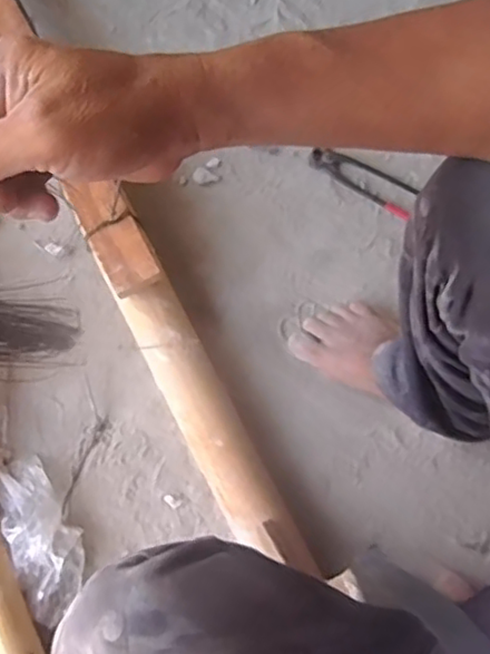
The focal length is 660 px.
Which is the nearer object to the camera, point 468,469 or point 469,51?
point 469,51

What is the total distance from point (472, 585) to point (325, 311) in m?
0.313

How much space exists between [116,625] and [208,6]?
74.0 cm

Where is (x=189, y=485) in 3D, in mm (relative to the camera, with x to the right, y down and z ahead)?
(-63, 172, 765)

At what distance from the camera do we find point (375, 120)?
0.973 feet

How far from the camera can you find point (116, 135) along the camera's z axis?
26.5 cm

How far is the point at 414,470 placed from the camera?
2.545ft

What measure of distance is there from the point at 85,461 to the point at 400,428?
1.169ft

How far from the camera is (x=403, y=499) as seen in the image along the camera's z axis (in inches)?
30.14

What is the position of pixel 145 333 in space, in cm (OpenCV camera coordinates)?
(-10.7, 0.6, 70.9)

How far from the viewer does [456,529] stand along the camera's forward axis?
2.496 ft

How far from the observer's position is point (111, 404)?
2.529ft

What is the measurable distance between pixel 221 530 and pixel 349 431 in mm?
178

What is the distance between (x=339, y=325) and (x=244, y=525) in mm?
235

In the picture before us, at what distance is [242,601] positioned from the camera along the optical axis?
0.436 metres

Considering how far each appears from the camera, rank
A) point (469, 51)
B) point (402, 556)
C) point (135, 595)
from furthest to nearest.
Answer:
point (402, 556) > point (135, 595) > point (469, 51)

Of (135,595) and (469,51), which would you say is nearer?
(469,51)

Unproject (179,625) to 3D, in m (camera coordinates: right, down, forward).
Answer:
(-0.039, 0.171, 0.411)

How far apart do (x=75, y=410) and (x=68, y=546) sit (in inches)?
5.53

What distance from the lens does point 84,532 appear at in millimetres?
743

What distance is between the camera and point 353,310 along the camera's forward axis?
768 mm

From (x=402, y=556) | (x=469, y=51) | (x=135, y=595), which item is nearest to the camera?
(x=469, y=51)
